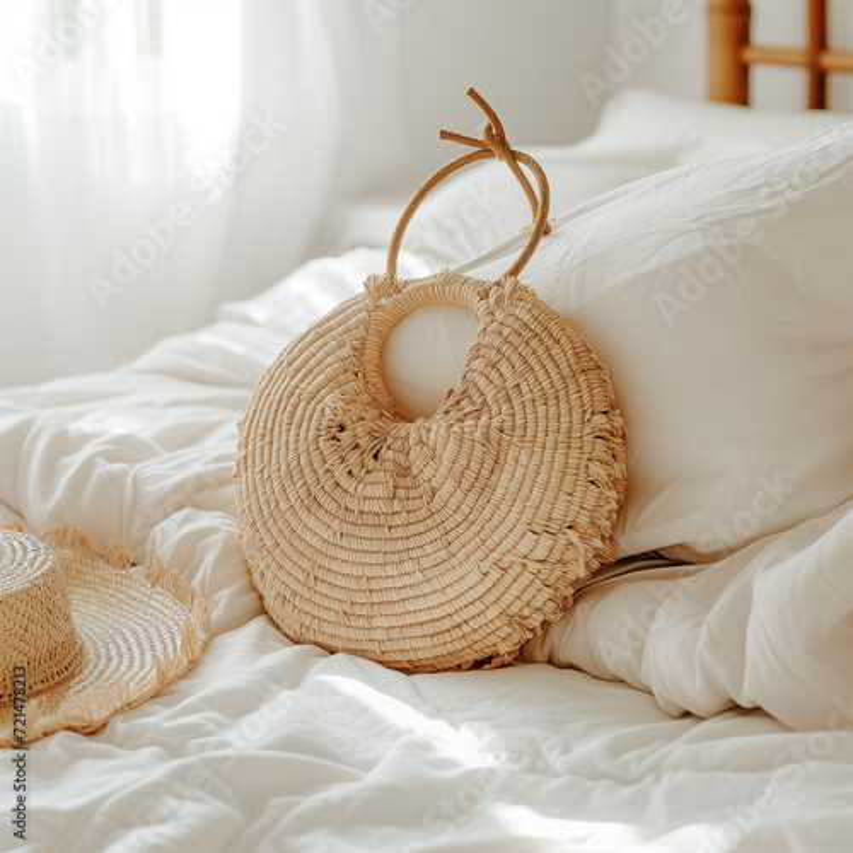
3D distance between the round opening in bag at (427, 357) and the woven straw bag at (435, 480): 0.5 ft
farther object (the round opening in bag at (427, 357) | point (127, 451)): point (127, 451)
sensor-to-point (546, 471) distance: 5.6 ft
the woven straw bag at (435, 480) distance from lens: 5.7 ft
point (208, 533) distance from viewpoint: 6.4 ft
